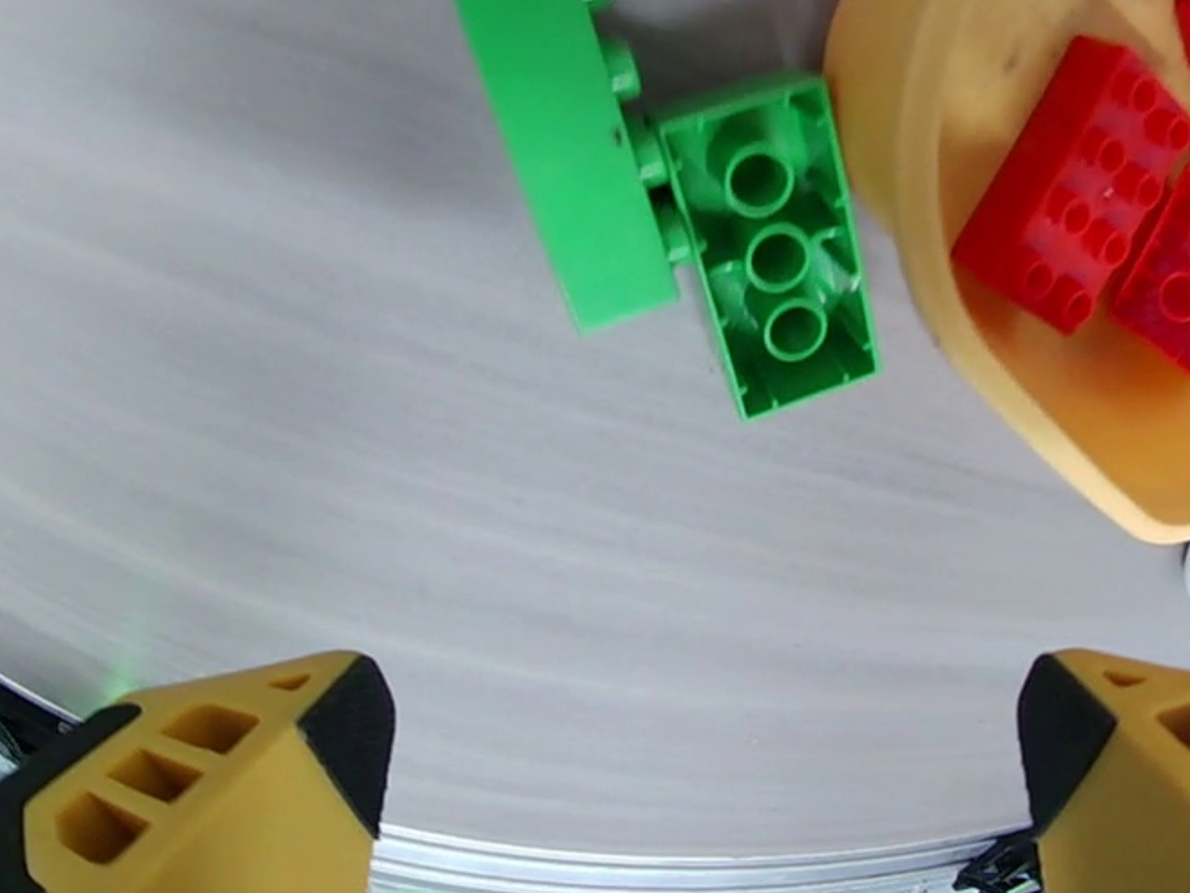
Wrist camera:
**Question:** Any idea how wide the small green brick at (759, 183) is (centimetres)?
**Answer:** About 3.1 cm

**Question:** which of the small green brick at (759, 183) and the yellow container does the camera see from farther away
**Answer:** The small green brick

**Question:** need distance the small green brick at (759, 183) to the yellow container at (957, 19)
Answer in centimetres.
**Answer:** About 6.0 cm

